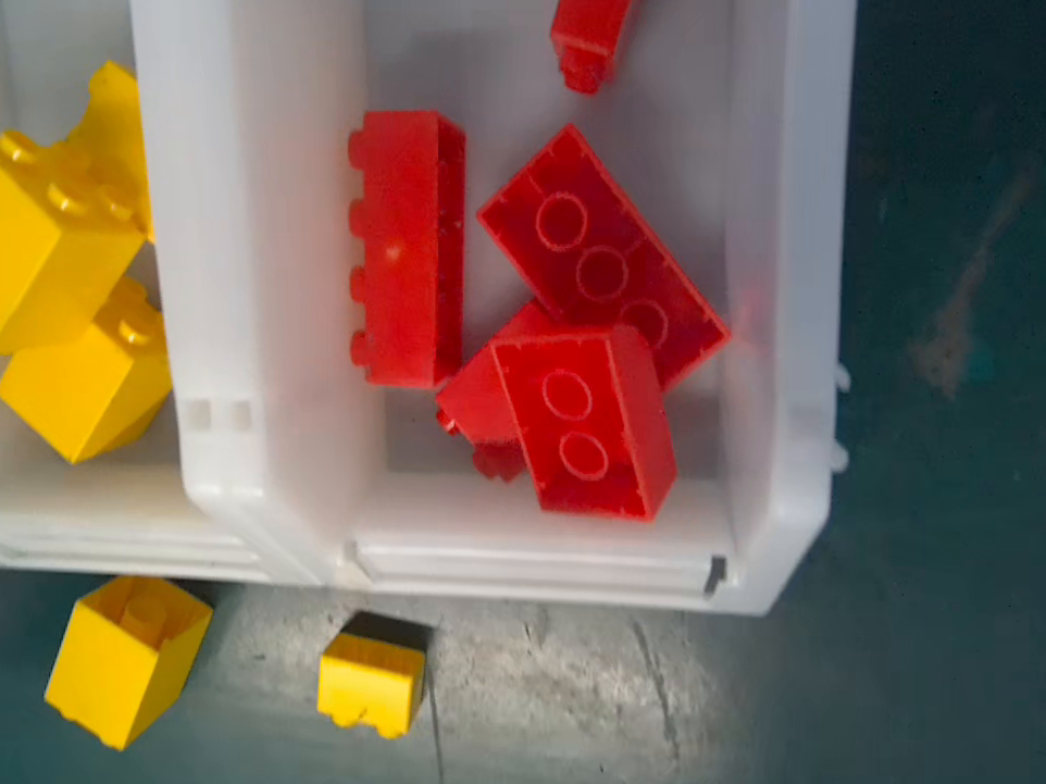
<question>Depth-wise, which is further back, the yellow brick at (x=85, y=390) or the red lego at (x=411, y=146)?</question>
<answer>The yellow brick</answer>
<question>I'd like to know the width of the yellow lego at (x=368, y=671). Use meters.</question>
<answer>0.032 m</answer>
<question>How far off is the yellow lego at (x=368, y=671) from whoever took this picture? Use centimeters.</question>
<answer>23.3 cm</answer>
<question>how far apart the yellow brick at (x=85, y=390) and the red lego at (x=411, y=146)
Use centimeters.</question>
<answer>11.6 cm</answer>
